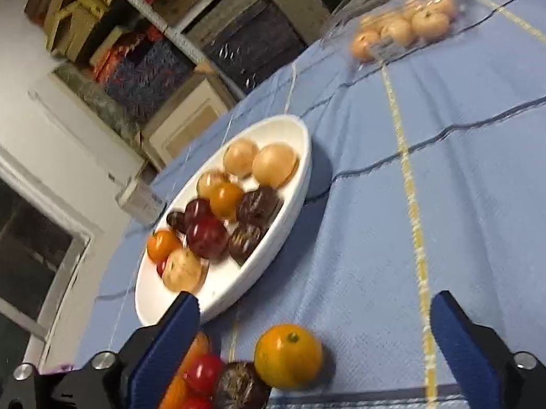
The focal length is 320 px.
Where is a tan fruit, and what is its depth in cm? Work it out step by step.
Position in the image: (274, 165)
Opposite edges: (257, 182), (292, 147)
Span in pixels = √((292 - 257)² + (182 - 147)²) = 49 px
Actual span ≈ 4.6 cm
Distance from the camera = focal length · actual span / span in pixels = 320 · 4.6 / 49 = 30.0 cm
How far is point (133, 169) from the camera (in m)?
1.550
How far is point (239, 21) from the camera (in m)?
1.163
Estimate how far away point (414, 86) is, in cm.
27.3
